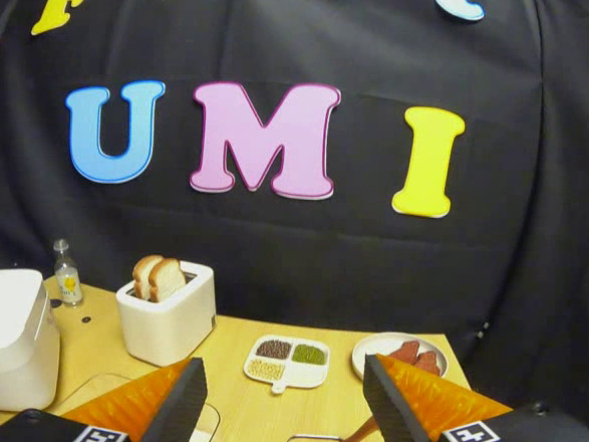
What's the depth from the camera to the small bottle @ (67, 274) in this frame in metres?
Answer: The camera is 0.634 m from the small bottle @ (67, 274).
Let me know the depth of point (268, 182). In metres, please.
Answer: It's 0.767 m away.
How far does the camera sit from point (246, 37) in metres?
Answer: Estimated at 0.678 m.
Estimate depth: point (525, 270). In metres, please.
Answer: It's 0.744 m away.
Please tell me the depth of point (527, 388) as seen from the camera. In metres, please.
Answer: About 0.601 m.
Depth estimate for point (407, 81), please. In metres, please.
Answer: Point (407, 81) sits about 0.708 m away.
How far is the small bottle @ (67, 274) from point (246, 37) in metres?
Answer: roughly 0.802 m
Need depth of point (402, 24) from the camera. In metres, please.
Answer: Roughly 0.670 m from the viewpoint.
